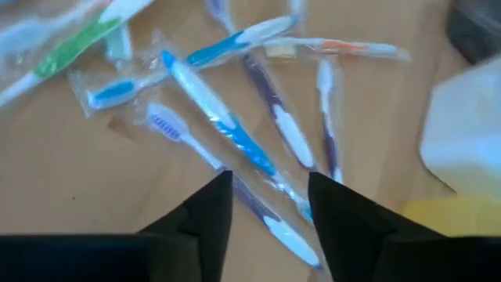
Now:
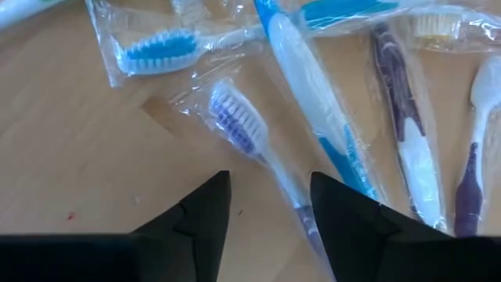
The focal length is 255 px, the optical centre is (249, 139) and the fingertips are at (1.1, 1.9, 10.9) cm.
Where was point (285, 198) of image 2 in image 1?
[206, 163]
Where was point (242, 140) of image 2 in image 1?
[171, 133]
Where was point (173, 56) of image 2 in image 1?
[121, 93]
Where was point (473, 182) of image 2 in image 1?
[328, 135]
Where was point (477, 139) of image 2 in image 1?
[324, 109]
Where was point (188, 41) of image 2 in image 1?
[128, 84]
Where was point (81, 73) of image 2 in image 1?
[68, 113]
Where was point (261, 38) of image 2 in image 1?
[169, 76]
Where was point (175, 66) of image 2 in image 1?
[123, 99]
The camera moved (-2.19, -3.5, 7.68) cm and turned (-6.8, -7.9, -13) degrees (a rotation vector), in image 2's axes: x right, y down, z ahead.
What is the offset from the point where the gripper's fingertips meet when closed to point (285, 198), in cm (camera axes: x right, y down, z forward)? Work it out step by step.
Match in image 1: (206, 163)
Lens distortion: small
With the camera's turn undone = (206, 163) rotated by (6.8, 7.9, 13) degrees = (241, 127)
Parallax in y = 127 - 198 = -71 px
Pixels from centre = 127 - 139 = -12 px
Depth = (focal length * move down - pixels from centre * move ahead) / parallax = (255 * (-3.5) - (-12) * 7.68) / (-71) = (-892.5 - (-92.16)) / (-71) = -800.34 / (-71) = 11.3 cm
Right of the camera = (x - centre x) * depth / focal length = (285 - 249) * 11.3 / 255 = 1.6 cm
Down from the camera = (y - centre y) * depth / focal length = (198 - 139) * 11.3 / 255 = 2.6 cm
Offset = (right, down, depth) - fingertips = (1.6, 2.6, 11.3) - (1.1, 1.9, 10.9) = (0.5, 0.7, 0.4) cm
Between the fingers? yes
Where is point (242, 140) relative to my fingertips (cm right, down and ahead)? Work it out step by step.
Match in image 1: (171, 133)
Lens distortion: small
With the camera's turn undone = (171, 133) rotated by (6.8, 7.9, 13) degrees = (214, 90)
Parallax in y = 90 - 140 = -50 px
Pixels from centre = 90 - 139 = -49 px
Depth = (focal length * move down - pixels from centre * move ahead) / parallax = (255 * (-3.5) - (-49) * 7.68) / (-50) = (-892.5 - (-376.32)) / (-50) = -516.18 / (-50) = 10.3 cm
Right of the camera = (x - centre x) * depth / focal length = (242 - 249) * 10.3 / 255 = -0.3 cm
Down from the camera = (y - centre y) * depth / focal length = (140 - 139) * 10.3 / 255 = 0.0 cm
Offset = (right, down, depth) - fingertips = (-0.3, 0.0, 10.3) - (1.1, 1.9, 10.9) = (-1.4, -1.9, -0.6) cm
Between the fingers? no
